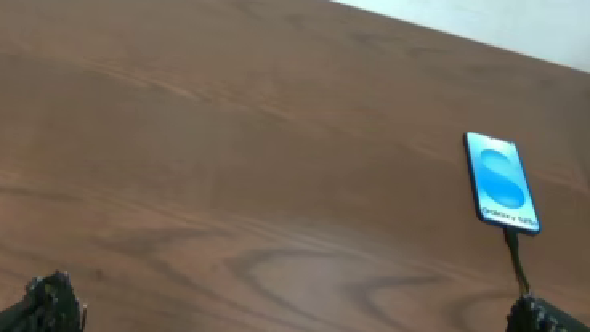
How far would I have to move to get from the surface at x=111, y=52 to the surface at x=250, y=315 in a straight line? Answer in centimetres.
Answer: Somewhere around 37.8 centimetres.
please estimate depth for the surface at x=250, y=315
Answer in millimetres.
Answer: That's 441 millimetres.
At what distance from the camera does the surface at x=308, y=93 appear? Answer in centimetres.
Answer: The camera is 68.1 centimetres from the surface at x=308, y=93.
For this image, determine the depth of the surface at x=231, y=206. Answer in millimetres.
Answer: I'd estimate 517 millimetres.
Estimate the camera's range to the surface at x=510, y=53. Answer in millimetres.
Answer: 924 millimetres from the camera.
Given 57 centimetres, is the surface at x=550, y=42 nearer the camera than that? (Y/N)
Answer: N
